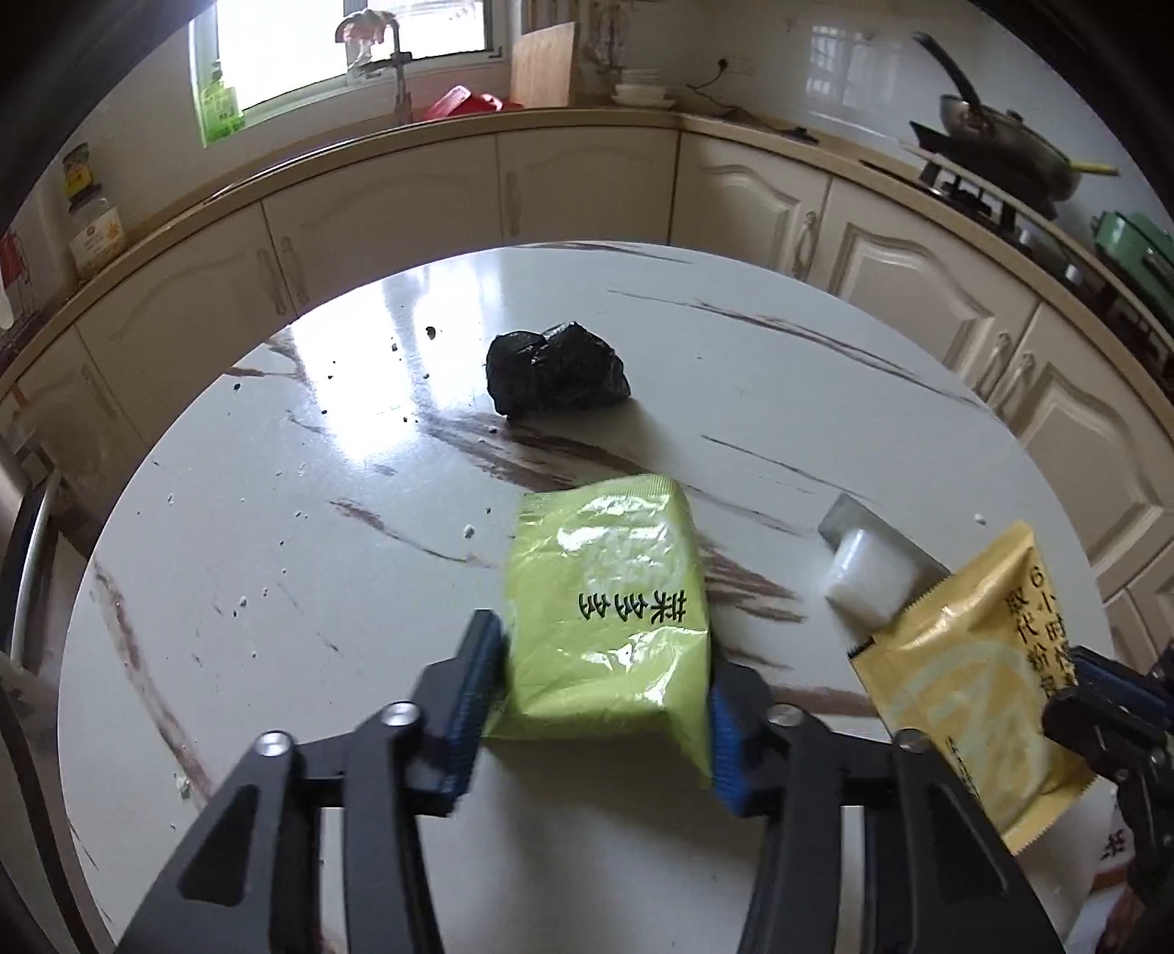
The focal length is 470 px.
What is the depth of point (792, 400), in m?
0.22
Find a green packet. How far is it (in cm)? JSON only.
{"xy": [610, 588], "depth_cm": 11.6}
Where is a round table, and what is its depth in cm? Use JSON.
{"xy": [294, 456], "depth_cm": 19.0}
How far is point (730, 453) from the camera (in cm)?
19.5
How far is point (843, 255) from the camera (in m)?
0.67
